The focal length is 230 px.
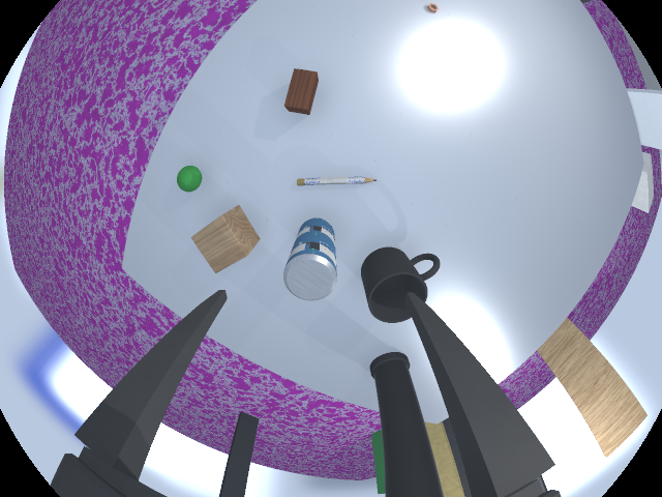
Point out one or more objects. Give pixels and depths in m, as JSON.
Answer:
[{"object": "ball", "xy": [189, 178], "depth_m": 0.268}, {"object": "pencil", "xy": [334, 180], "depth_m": 0.301}, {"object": "can", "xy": [312, 261], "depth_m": 0.209}, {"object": "mug", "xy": [396, 286], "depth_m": 0.374}, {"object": "block", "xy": [227, 239], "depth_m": 0.276}]

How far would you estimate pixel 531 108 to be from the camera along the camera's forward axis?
0.801ft

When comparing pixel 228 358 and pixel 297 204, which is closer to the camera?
pixel 297 204

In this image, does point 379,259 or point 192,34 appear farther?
point 192,34

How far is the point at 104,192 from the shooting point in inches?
35.37

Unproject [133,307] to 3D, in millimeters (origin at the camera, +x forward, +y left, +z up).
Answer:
(1235, 1488, -441)

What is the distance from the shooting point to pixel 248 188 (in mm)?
312

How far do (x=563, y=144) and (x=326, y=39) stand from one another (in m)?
0.497

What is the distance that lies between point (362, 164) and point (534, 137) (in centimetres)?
34.3

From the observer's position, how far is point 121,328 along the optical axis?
53.19 inches

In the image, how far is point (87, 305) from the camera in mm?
1283

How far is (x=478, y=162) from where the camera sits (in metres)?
0.293

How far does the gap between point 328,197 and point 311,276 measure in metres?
0.144

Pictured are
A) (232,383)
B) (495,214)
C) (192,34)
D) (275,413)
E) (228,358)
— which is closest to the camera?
(495,214)

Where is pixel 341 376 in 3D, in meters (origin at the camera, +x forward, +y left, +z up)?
(0.477, -0.025, -0.298)

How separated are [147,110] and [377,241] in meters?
1.296

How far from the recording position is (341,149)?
0.960ft

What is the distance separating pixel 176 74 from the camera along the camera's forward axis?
695 millimetres
